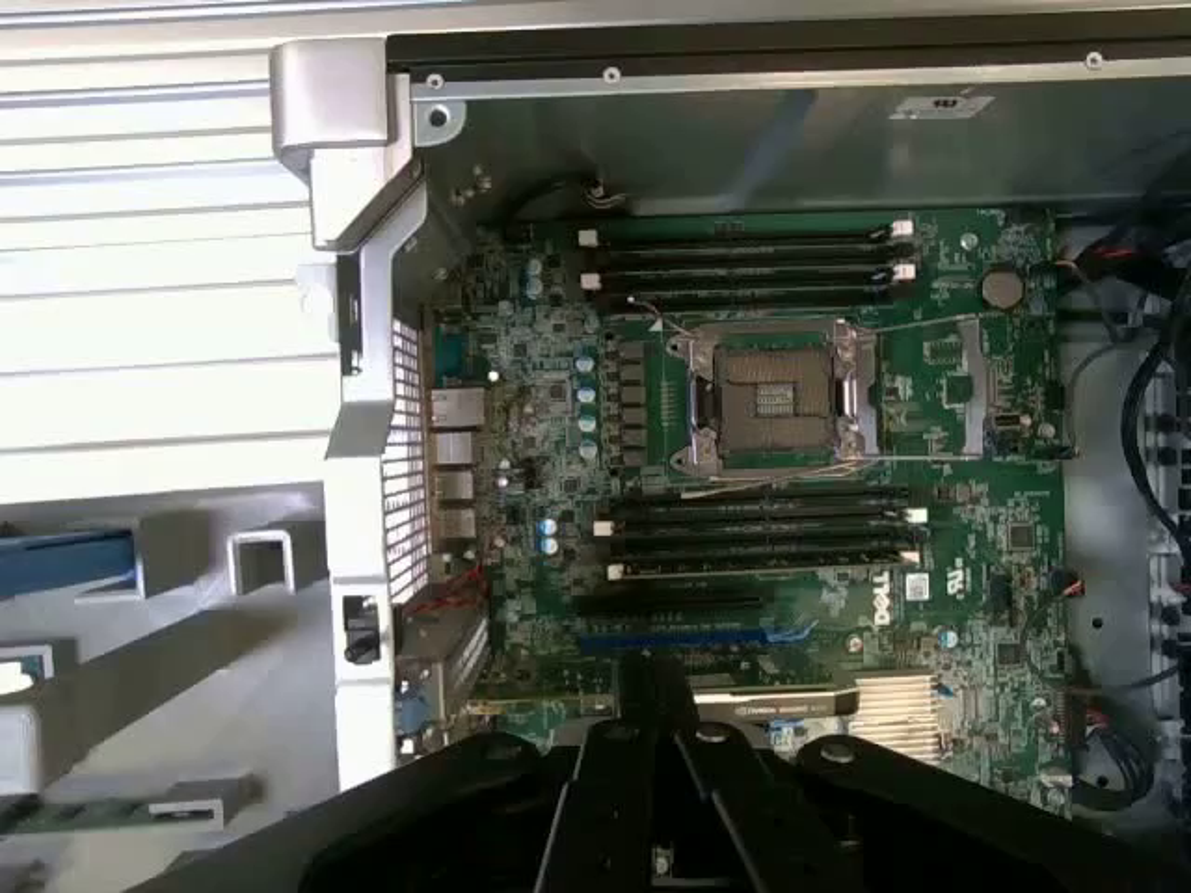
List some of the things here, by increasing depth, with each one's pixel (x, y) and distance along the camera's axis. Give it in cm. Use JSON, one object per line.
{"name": "blue plastic part", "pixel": [414, 713], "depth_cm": 24.5}
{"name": "blue plastic part", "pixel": [28, 564], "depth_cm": 28.0}
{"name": "black cable", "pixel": [1130, 417], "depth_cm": 33.9}
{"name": "blue plastic part", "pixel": [449, 348], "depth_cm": 35.5}
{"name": "black cable", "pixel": [1136, 769], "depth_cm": 35.5}
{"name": "open metal computer case", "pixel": [821, 367], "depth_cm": 35.7}
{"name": "blue plastic part", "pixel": [726, 637], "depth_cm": 35.7}
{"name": "green computer motherboard", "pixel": [808, 462], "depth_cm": 35.8}
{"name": "blue plastic part", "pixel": [34, 666], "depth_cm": 36.0}

